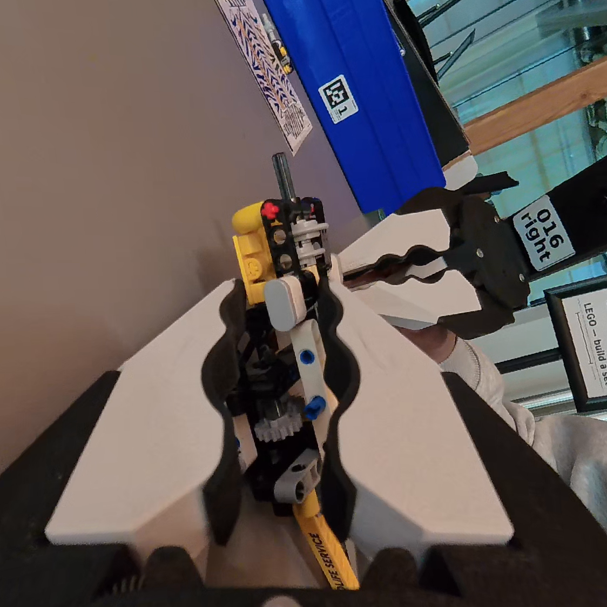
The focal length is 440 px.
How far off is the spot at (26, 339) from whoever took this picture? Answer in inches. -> Close to 4.3 in.
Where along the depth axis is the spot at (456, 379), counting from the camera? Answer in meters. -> Around 0.093 m.
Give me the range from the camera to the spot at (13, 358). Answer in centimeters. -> I'd say 10.5 cm.
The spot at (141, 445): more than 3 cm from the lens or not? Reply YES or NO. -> YES
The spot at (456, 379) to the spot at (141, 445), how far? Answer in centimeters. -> 6.4 cm
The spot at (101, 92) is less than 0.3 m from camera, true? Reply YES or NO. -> YES
